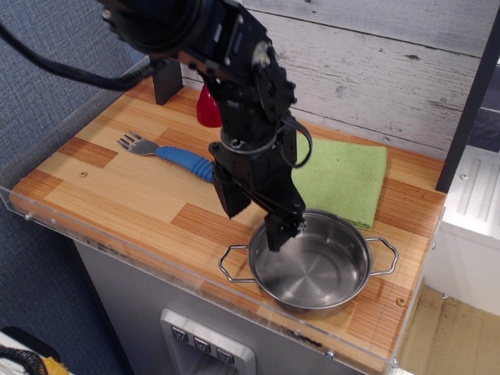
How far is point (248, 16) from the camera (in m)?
0.26
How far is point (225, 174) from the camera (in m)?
0.40
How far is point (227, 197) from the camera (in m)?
0.41
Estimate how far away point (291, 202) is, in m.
0.34
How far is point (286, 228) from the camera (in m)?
0.36
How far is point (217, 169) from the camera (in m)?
0.40
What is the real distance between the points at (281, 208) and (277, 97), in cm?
8.9
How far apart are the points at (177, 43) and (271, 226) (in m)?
0.19
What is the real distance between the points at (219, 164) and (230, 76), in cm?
13.7
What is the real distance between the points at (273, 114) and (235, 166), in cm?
6.2
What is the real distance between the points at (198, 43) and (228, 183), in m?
0.18
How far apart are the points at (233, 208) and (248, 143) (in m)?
0.11
